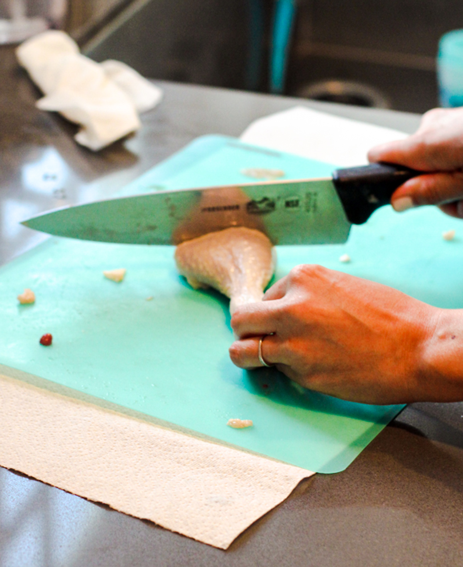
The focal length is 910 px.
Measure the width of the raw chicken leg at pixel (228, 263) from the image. 2.5 inches
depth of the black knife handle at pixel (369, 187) 22.8 inches
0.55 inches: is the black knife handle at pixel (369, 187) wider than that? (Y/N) Y
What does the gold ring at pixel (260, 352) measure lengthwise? 0.6 inches
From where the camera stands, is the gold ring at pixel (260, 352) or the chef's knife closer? the gold ring
